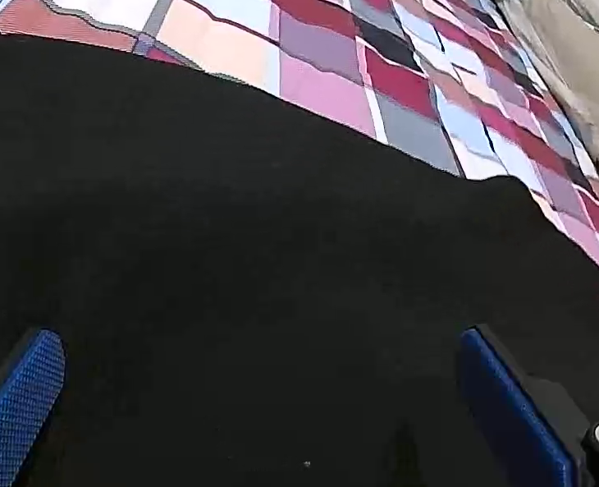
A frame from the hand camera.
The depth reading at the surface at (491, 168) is 0.343 metres.
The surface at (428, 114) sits 0.332 metres from the camera.
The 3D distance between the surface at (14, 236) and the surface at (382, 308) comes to 0.110 metres.
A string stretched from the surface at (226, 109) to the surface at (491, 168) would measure 0.240 metres.
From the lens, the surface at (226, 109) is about 0.169 metres away.
